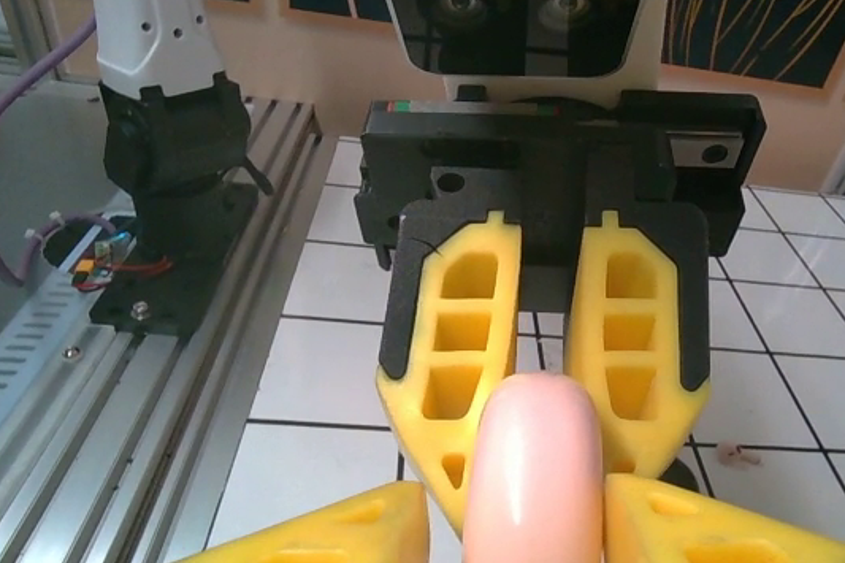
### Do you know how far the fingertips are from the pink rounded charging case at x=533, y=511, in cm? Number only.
1.2

